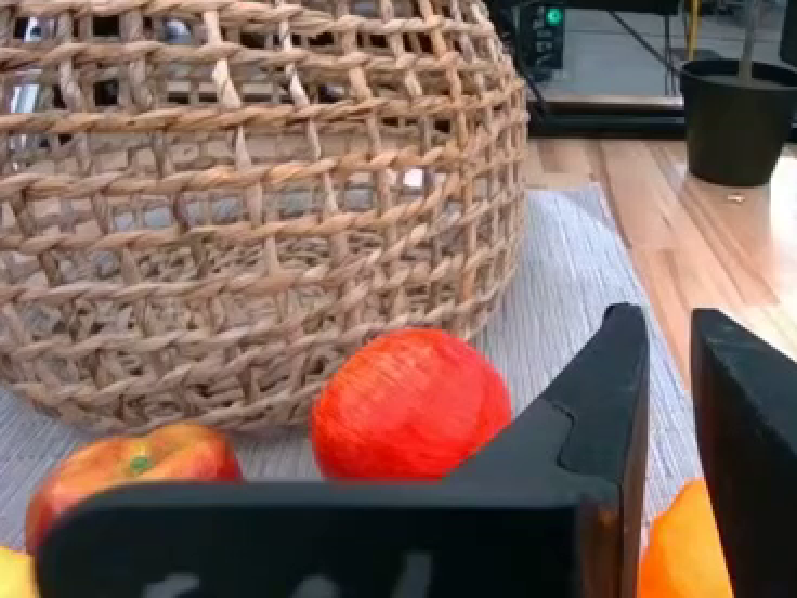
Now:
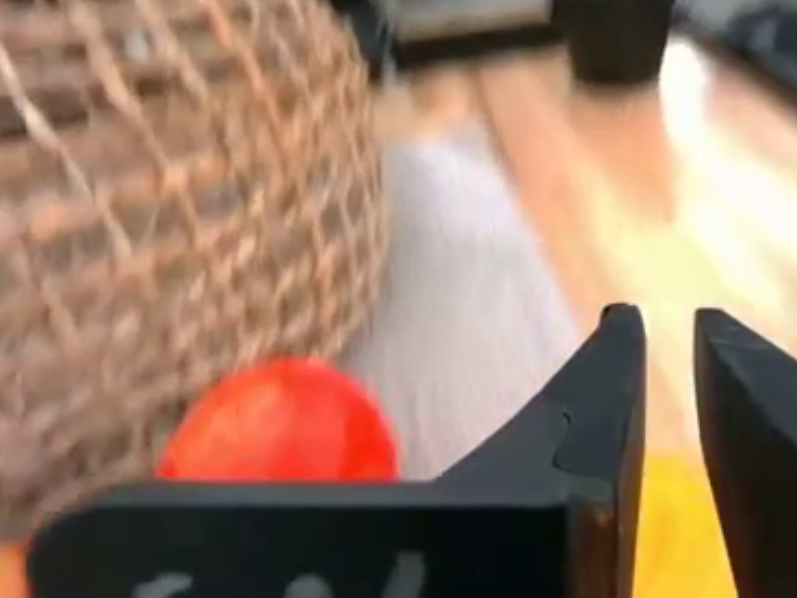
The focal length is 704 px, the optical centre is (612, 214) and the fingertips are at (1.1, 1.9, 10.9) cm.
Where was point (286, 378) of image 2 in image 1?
[430, 343]
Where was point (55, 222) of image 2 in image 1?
[289, 171]
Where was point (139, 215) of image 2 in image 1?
[349, 180]
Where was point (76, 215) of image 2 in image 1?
[305, 170]
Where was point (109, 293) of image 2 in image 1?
[311, 238]
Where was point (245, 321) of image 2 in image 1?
[404, 292]
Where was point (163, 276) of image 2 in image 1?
[354, 235]
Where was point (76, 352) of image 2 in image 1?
[273, 282]
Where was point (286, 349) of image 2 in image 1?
[427, 326]
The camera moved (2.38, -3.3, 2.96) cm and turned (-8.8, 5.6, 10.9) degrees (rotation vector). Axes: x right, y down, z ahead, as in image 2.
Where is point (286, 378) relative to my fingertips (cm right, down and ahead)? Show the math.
Same point in image 1: (430, 343)
Lens distortion: small
With the camera's turn undone = (430, 343) rotated by (8.8, -5.6, -10.9) degrees = (377, 275)
Parallax in y = 275 - 378 = -103 px
Pixels from centre = 275 - 214 = 61 px
Depth = (focal length * move down - pixels from centre * move ahead) / parallax = (704 * (-3.3) - 61 * 2.96) / (-103) = (-2323.2 - 180.56) / (-103) = -2503.76 / (-103) = 24.3 cm
Right of the camera = (x - centre x) * depth / focal length = (286 - 612) * 24.3 / 704 = -11.3 cm
Down from the camera = (y - centre y) * depth / focal length = (378 - 214) * 24.3 / 704 = 5.7 cm
Offset = (right, down, depth) - fingertips = (-11.3, 5.7, 24.3) - (1.1, 1.9, 10.9) = (-12.4, 3.8, 13.4) cm
Is that point where the fingertips would close? no
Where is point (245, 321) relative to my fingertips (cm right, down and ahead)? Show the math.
Same point in image 1: (404, 292)
Lens distortion: small
With the camera's turn undone = (404, 292) rotated by (8.8, -5.6, -10.9) degrees = (338, 230)
Parallax in x = 338 - 245 = 93 px
Pixels from centre = 338 - 612 = -274 px
Depth = (focal length * move right - pixels from centre * move ahead) / parallax = (704 * 2.38 - (-274) * 2.96) / 93 = (1675.52 - (-811.04)) / 93 = 2486.56 / 93 = 26.7 cm
Right of the camera = (x - centre x) * depth / focal length = (245 - 612) * 26.7 / 704 = -13.9 cm
Down from the camera = (y - centre y) * depth / focal length = (321 - 214) * 26.7 / 704 = 4.1 cm
Offset = (right, down, depth) - fingertips = (-13.9, 4.1, 26.7) - (1.1, 1.9, 10.9) = (-15.0, 2.2, 15.8) cm
Is that point where the fingertips would close? no
